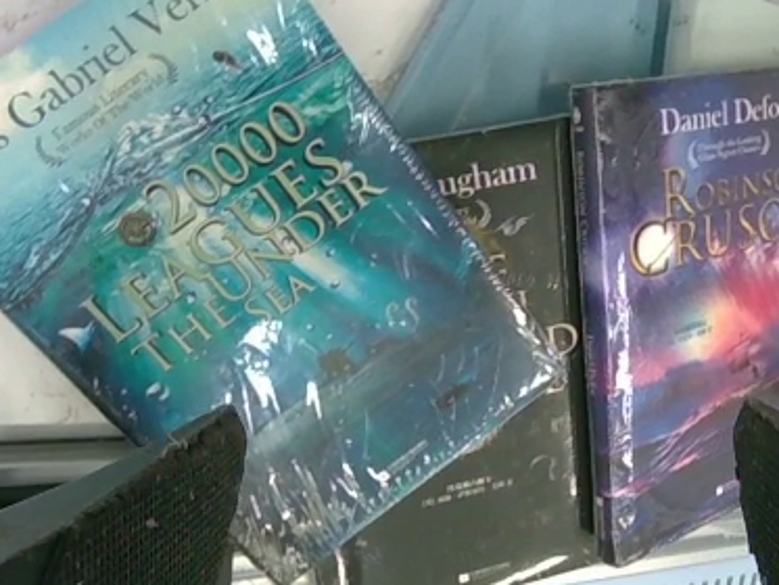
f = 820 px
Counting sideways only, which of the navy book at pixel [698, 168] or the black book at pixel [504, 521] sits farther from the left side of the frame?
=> The navy book.
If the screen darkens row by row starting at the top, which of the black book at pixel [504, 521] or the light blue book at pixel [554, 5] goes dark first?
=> The light blue book.
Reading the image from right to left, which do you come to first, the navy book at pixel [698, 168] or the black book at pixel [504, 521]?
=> The navy book.
